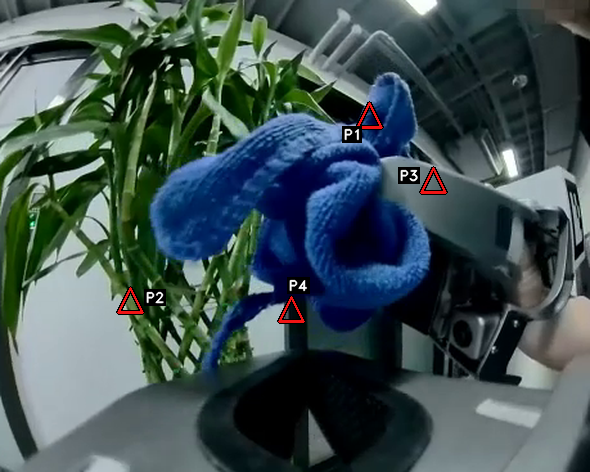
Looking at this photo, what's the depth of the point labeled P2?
0.212 m

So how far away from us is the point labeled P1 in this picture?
0.097 m

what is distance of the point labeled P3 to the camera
0.084 m

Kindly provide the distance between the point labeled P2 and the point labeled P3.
0.340 m

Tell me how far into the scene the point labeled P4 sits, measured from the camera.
0.736 m

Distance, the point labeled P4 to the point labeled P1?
0.736 m

